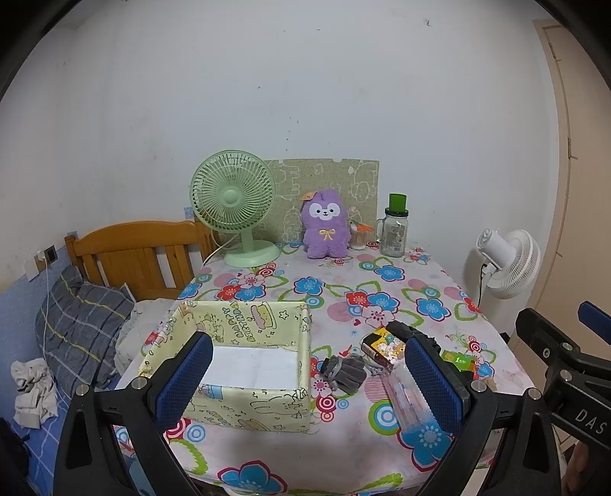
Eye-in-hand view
In a depth image where larger numbers mean farther from the camera, which would have the larger value, the green lid at column 397, row 200 or the grey knitted glove at column 346, row 374?

the green lid

If a slot were just wide enough for the purple plush toy at column 323, row 214 to pass through, could the grey knitted glove at column 346, row 374 pass through it too?

yes

If someone wrote a minus sign in front of their answer for the length of the purple plush toy at column 323, row 214 minus the length of the grey knitted glove at column 346, row 374, did they err?

yes

